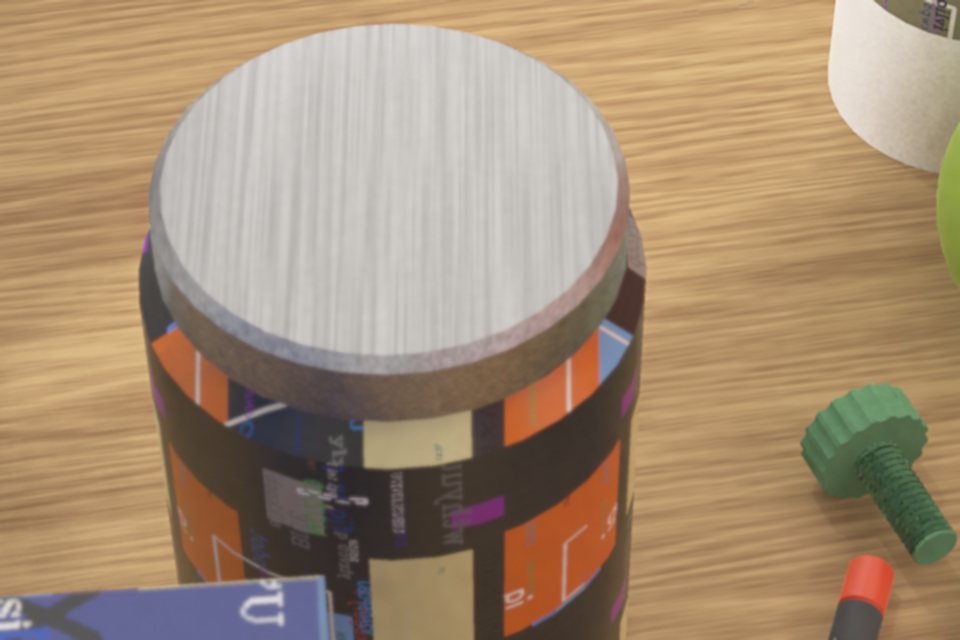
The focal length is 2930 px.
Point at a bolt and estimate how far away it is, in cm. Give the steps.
Pixel: (879, 464)
Edges: (836, 399), (941, 557)
Apparent size = sqrt((941 - 836)^2 + (557 - 399)^2) = 190 px
Actual size: about 3.7 cm
Distance from the camera = focal length * actual size / apparent size = 2930 * 3.7 / 190 = 57.1 cm
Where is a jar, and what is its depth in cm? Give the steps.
Pixel: (400, 337)
Edges: (143, 332), (642, 332)
Apparent size = 642 - 143 = 499 px
Actual size: about 7.8 cm
Distance from the camera = focal length * actual size / apparent size = 2930 * 7.8 / 499 = 45.8 cm
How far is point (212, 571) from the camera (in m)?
0.480
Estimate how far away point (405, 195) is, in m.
0.447
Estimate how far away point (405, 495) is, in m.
0.443
